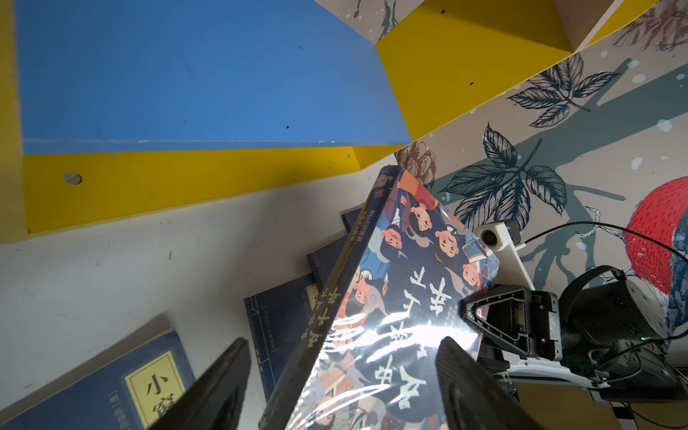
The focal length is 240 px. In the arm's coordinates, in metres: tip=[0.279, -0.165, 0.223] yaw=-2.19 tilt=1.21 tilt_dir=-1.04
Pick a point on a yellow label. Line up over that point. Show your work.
Yellow label: at (156, 386)
Where the gripper would land: (172, 361)
Error right in the picture ≈ -0.006 m
Error up in the picture ≈ -0.016 m
Picture right, in the arm's axes = (cos(yaw), sin(yaw)) = (cos(-2.19), sin(-2.19)) = (-0.580, -0.814)
Picture up, in the arm's axes = (-sin(yaw), cos(yaw)) = (0.814, -0.580)
Move = error right * picture right + error up * picture up = -0.006 * (-0.580, -0.814) + (-0.016) * (0.814, -0.580) = (-0.010, 0.014) m
Target = tip + move = (0.279, -0.165) + (-0.010, 0.014) = (0.269, -0.151) m
Distance to move = sqrt((-0.010)^2 + 0.014^2) = 0.017 m
Already lined up (within 0.02 m)? 0.017 < 0.02, so yes
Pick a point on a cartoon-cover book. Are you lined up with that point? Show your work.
Cartoon-cover book: at (359, 377)
Where the gripper would land: (172, 361)
Error right in the picture ≈ 0.090 m
Error up in the picture ≈ -0.011 m
Picture right, in the arm's axes = (cos(yaw), sin(yaw)) = (cos(-2.19), sin(-2.19)) = (-0.580, -0.814)
Picture up, in the arm's axes = (-sin(yaw), cos(yaw)) = (0.814, -0.580)
Move = error right * picture right + error up * picture up = 0.090 * (-0.580, -0.814) + (-0.011) * (0.814, -0.580) = (-0.061, -0.067) m
Target = tip + move = (0.279, -0.165) + (-0.061, -0.067) = (0.218, -0.232) m
Distance to move = sqrt((-0.061)^2 + (-0.067)^2) = 0.091 m
Lined up (within 0.02 m)? 0.091 >= 0.02, so no
